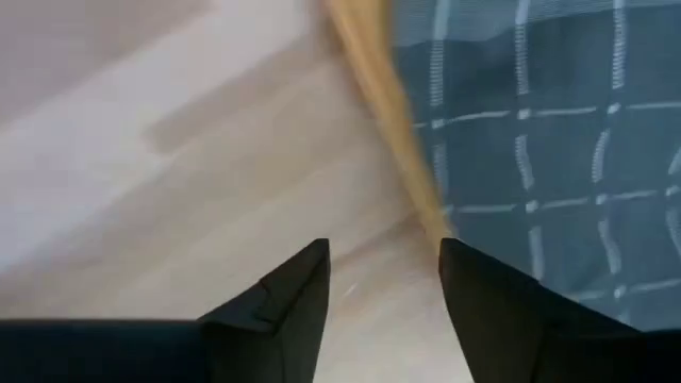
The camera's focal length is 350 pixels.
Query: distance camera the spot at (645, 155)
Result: 20.1 centimetres
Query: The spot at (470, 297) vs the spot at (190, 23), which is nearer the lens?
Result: the spot at (470, 297)
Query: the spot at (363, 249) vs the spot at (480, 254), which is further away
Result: the spot at (363, 249)
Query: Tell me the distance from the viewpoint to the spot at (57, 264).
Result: 17.0 centimetres
